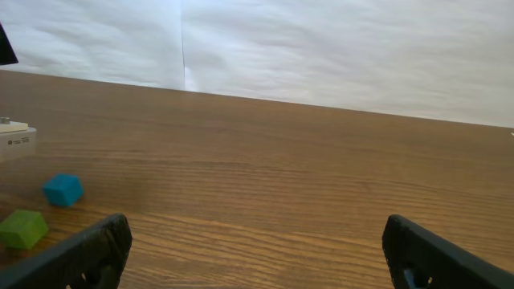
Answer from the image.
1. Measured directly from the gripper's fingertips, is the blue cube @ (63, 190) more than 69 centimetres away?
No.
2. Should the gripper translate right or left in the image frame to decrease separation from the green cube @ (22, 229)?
Left.
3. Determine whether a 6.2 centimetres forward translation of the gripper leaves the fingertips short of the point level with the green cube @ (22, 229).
Yes.
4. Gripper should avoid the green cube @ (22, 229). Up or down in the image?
Up.
